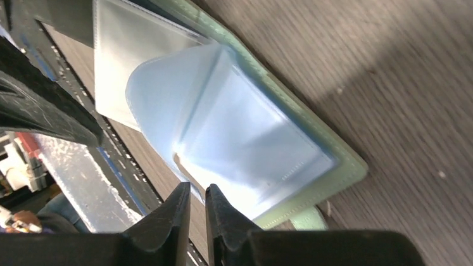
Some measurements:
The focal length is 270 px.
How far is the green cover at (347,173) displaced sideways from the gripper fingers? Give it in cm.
6.3 cm to the right, approximately.
